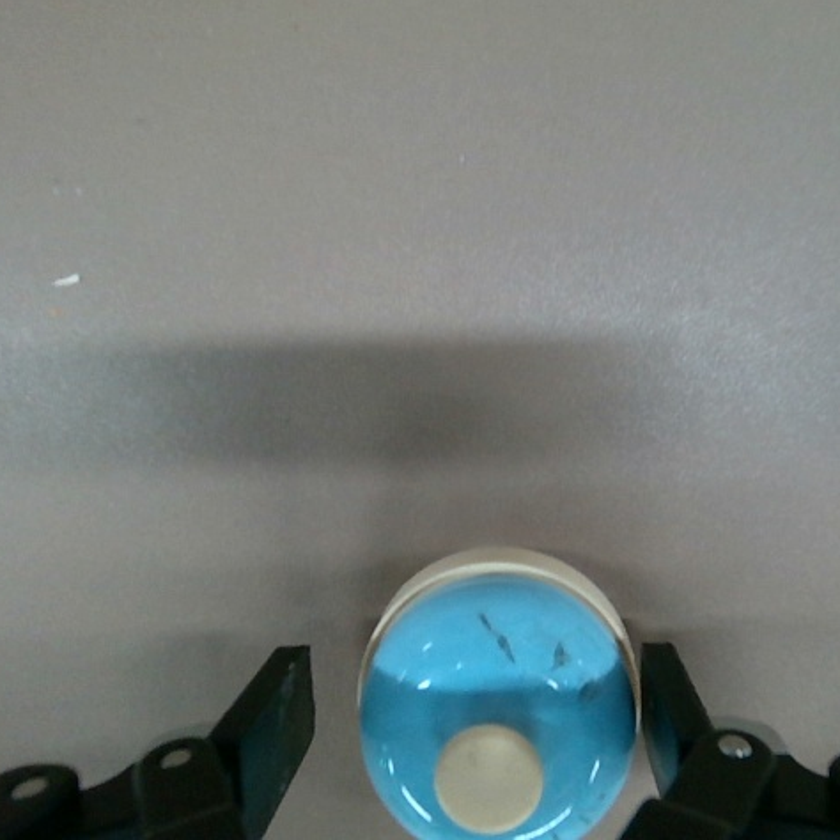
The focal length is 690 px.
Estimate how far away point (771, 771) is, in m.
0.104
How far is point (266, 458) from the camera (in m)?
0.162
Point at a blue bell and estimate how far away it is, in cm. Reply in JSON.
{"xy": [498, 709], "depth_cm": 12.8}
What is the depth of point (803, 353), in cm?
15.7
